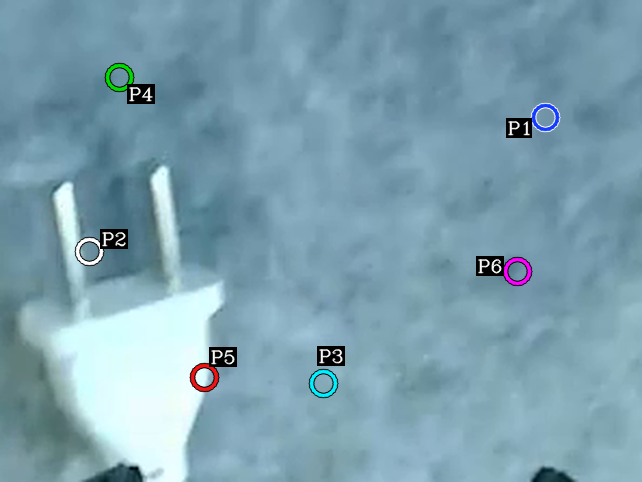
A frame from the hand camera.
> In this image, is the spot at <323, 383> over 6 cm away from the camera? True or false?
True.
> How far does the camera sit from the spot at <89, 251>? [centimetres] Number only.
13.1
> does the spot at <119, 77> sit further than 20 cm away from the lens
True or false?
False.
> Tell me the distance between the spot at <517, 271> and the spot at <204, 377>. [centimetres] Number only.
4.7
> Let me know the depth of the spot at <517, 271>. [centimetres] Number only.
14.1
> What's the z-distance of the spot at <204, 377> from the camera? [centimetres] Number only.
13.2
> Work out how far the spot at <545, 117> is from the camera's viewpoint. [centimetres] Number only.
13.5
